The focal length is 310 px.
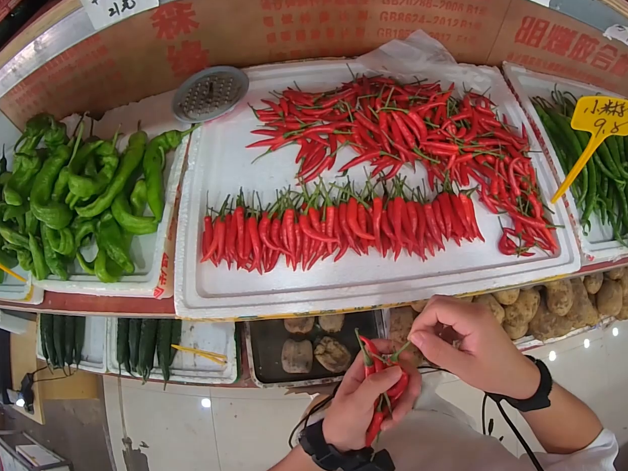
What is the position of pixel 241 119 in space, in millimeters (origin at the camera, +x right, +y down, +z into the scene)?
(-130, -202, 505)

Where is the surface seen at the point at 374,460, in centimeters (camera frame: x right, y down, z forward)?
(5.8, 24.5, 26.7)

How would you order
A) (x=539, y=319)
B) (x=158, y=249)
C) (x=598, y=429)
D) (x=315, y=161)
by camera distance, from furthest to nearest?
(x=539, y=319), (x=315, y=161), (x=158, y=249), (x=598, y=429)

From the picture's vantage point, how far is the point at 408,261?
0.400 m

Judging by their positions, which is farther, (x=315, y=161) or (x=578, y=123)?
(x=315, y=161)

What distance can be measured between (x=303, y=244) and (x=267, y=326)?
0.436 m

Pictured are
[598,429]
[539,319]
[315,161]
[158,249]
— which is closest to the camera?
[598,429]

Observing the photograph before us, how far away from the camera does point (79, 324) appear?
2.378 feet

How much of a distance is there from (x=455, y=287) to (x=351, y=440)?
222 mm

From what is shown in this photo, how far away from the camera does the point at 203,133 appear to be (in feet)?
1.563

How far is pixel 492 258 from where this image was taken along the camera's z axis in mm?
389

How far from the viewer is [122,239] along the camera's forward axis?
0.404 metres

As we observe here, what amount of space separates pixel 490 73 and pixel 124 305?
2.626ft

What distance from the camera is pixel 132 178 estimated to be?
0.431 metres

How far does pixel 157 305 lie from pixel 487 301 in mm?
619

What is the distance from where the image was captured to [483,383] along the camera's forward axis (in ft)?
0.736

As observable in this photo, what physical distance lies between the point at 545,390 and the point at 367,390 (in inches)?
7.15

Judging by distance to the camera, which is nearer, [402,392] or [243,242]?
[402,392]

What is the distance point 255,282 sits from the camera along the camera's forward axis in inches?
15.92

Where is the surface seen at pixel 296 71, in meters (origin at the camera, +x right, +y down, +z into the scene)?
(-0.040, -0.304, 0.518)

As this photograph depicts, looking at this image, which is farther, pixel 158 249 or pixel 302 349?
pixel 302 349

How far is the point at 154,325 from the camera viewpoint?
0.683 meters

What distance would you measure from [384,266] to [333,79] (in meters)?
0.366
